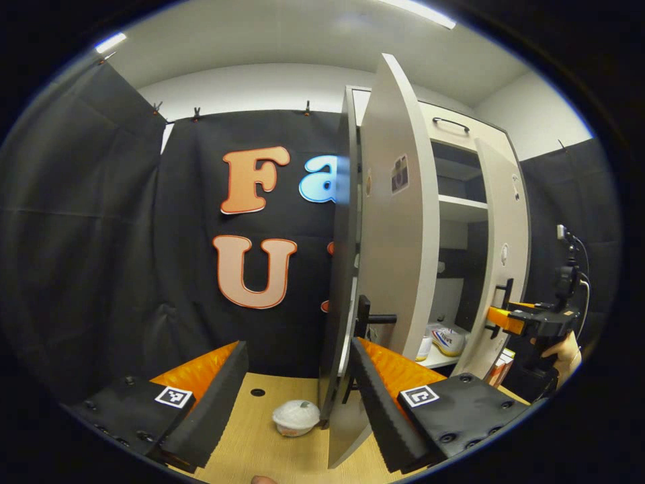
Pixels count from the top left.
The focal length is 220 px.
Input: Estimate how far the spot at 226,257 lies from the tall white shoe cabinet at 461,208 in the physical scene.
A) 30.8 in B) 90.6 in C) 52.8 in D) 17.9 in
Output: A) 30.8 in
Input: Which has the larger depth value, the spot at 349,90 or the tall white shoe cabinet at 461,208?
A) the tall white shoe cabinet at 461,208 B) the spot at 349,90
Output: A) the tall white shoe cabinet at 461,208
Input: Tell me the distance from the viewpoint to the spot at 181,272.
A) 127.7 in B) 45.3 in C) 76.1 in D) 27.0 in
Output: D) 27.0 in
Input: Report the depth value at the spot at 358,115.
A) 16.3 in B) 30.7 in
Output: A) 16.3 in
